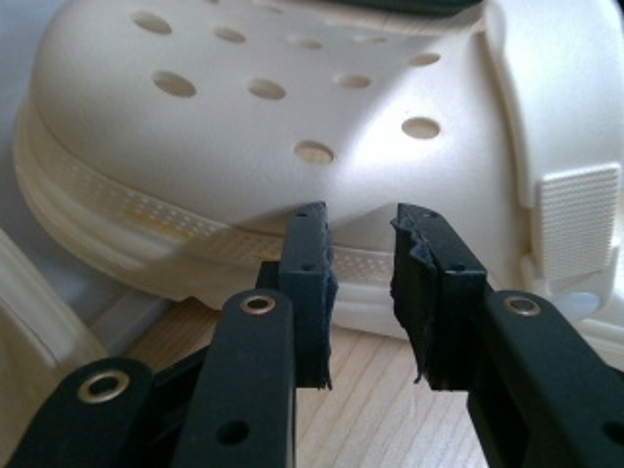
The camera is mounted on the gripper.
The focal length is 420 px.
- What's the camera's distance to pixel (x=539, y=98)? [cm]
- 9.9 centimetres
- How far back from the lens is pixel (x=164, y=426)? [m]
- 0.062 metres
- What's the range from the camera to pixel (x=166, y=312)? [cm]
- 15.1 centimetres
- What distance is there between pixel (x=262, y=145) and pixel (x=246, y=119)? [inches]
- 0.4 inches
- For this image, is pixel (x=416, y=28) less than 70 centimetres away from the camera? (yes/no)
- yes
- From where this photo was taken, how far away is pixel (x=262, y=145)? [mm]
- 114 millimetres
